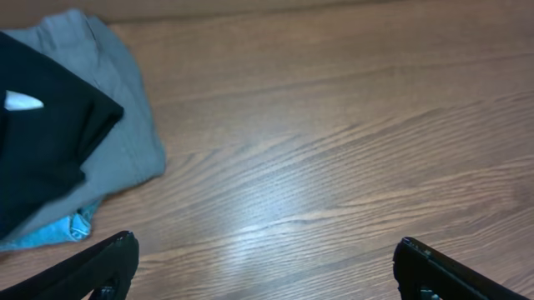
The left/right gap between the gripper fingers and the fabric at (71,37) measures 9.8 in to the left.
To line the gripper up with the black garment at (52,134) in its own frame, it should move 8.8 in to the left and 1.4 in down.
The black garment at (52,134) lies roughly 11.6 in from the fingertips.
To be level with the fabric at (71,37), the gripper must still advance 11.6 in.
